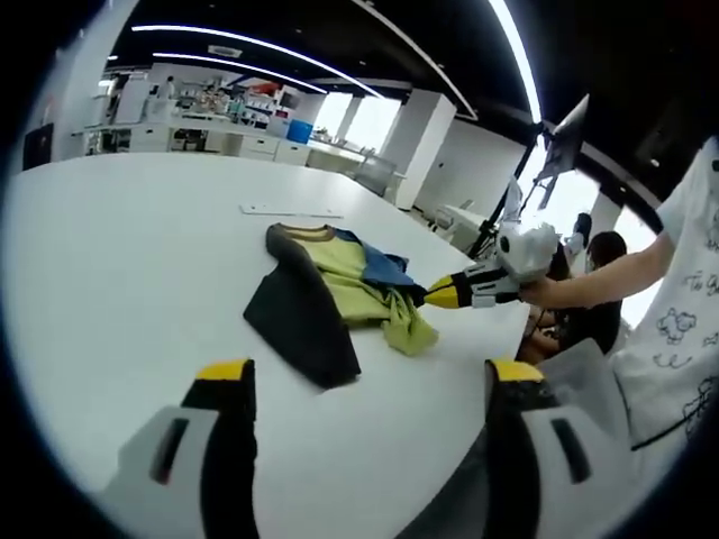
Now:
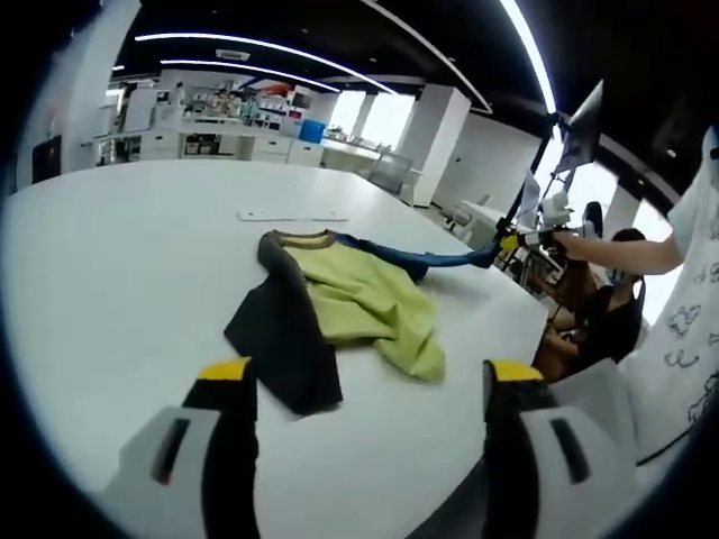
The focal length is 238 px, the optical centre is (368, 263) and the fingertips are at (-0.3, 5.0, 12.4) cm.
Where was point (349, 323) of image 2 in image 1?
[359, 306]
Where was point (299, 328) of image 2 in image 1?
[316, 310]
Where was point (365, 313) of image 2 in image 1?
[371, 298]
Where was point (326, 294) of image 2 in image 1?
[333, 281]
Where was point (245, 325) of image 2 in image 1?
[263, 307]
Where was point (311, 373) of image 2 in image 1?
[330, 350]
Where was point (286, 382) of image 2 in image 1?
[307, 358]
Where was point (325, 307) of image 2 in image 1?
[335, 291]
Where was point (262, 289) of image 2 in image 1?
[275, 275]
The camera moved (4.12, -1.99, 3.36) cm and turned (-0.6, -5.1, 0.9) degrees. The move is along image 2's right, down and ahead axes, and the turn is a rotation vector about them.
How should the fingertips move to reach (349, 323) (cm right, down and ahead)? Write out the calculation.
In image 1: (359, 306)
Lens distortion: small
Without the rotation = (359, 306) rotated by (0.6, 5.1, -0.9) degrees = (381, 303)
Shift in x = 381 − 349 = 32 px
Pixels from centre = 381 − 368 = 13 px
Depth = (focal length × move right − pixels from centre × move ahead) / shift = (238 × 4.12 − 13 × 3.36) / 32 = (980.56 − 43.68) / 32 = 936.88 / 32 = 29.3 cm
Right of the camera ≈ -2.3 cm
Down from the camera ≈ 7.7 cm
Offset = (right, down, depth) − fingertips = (-2.3, 7.7, 29.3) − (-0.3, 5.0, 12.4) = (-2.0, 2.7, 16.9) cm
If I closed now, would that point be between the fingertips? no
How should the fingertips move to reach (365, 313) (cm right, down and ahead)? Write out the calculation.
In image 1: (371, 298)
Lens distortion: small
Without the rotation = (371, 298) rotated by (0.6, 5.1, -0.9) degrees = (393, 295)
Shift in x = 393 − 365 = 28 px
Pixels from centre = 393 − 368 = 25 px
Depth = (focal length × move right − pixels from centre × move ahead) / shift = (238 × 4.12 − 25 × 3.36) / 28 = (980.56 − 84) / 28 = 896.56 / 28 = 32.0 cm
Right of the camera ≈ -0.4 cm
Down from the camera ≈ 6.9 cm
Offset = (right, down, depth) − fingertips = (-0.4, 6.9, 32.0) − (-0.3, 5.0, 12.4) = (-0.1, 1.9, 19.6) cm
If I closed now, would that point be between the fingertips? no
